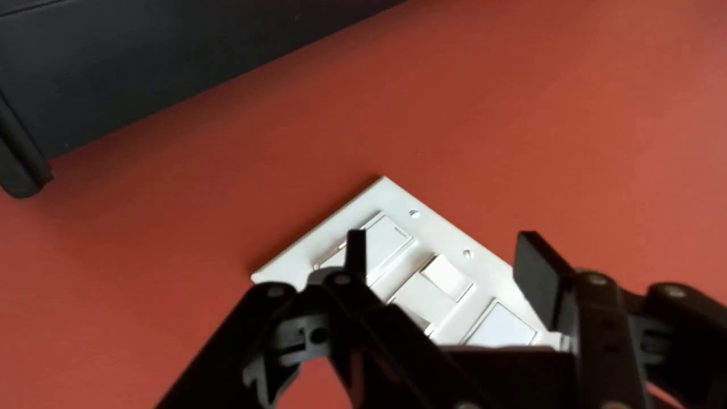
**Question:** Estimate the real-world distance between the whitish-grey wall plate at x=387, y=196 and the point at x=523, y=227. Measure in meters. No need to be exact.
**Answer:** 0.09 metres

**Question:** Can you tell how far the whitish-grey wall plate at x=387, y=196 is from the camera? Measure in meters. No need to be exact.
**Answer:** 0.29 metres

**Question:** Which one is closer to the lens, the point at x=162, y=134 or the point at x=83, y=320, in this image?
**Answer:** the point at x=83, y=320

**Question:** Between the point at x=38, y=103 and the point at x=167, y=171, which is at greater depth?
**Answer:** the point at x=167, y=171

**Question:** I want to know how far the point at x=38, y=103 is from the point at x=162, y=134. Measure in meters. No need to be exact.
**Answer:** 0.08 metres

